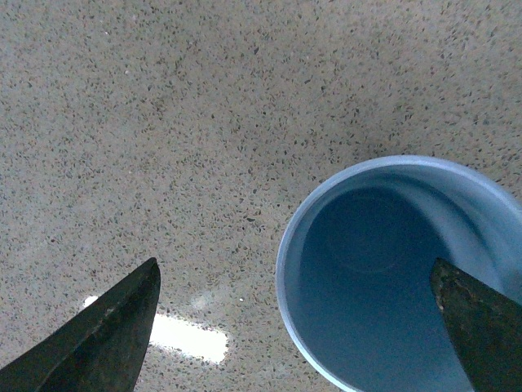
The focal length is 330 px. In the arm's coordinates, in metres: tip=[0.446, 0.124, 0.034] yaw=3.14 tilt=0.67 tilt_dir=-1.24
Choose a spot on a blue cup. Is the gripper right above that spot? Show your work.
Blue cup: pixel (364, 238)
Going straight down, the gripper lands at: (289, 269)
Gap right in the image ≈ 0.031 m
Gap up in the image ≈ 0.009 m
Image right, in the arm's axes = (cos(yaw), sin(yaw)) = (cos(3.14), sin(3.14)) = (-1.000, 0.002)
Image up, in the arm's axes = (-sin(yaw), cos(yaw)) = (-0.002, -1.000)
Move = gap right × image right + gap up × image up = 0.031 × (-1.000, 0.002) + 0.009 × (-0.002, -1.000) = (-0.031, -0.009) m
Goal = tip + move = (0.446, 0.124) + (-0.031, -0.009) = (0.415, 0.115) m
Distance to move = √((-0.031)² + (-0.009)²) = 0.032 m
Lined up (within 0.02 m)? 0.032 ≥ 0.02, so no
